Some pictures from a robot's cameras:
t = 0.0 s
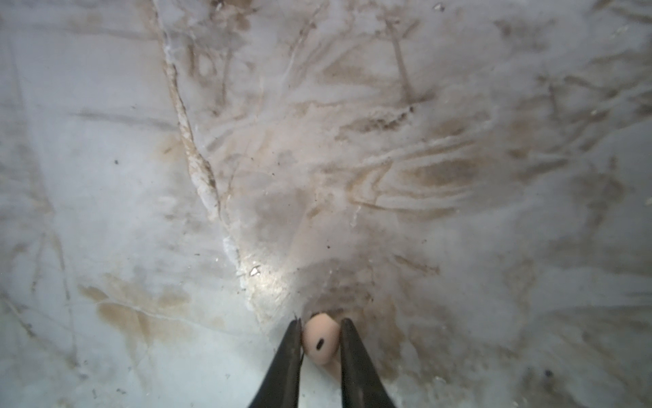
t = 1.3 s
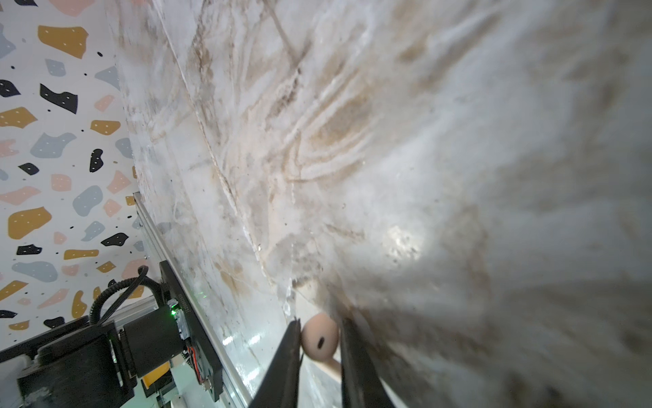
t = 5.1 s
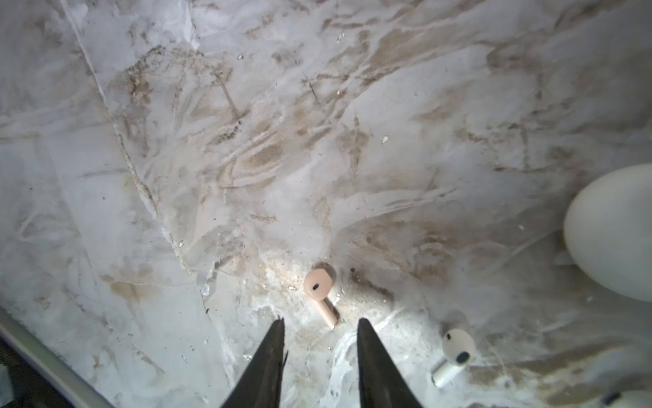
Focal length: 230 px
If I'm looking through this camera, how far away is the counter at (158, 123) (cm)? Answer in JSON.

{"answer_cm": 16.5}

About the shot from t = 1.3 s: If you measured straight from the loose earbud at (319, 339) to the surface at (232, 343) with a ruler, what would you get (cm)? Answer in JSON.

{"answer_cm": 16.4}

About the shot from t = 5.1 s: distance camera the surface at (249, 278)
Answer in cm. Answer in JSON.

{"answer_cm": 15.2}

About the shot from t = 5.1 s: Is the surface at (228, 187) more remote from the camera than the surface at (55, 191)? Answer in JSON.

{"answer": false}

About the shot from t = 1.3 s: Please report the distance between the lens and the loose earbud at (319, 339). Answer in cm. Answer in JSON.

{"answer_cm": 9.0}

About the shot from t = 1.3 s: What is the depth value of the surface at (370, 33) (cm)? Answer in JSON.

{"answer_cm": 6.5}

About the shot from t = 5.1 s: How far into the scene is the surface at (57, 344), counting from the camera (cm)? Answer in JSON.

{"answer_cm": 21.2}

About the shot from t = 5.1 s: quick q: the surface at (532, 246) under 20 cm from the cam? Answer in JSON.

{"answer": true}

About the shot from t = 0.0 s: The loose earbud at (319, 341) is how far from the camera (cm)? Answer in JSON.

{"answer_cm": 9.1}

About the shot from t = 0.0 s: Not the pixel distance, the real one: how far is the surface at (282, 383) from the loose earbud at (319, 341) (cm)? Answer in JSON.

{"answer_cm": 3.1}

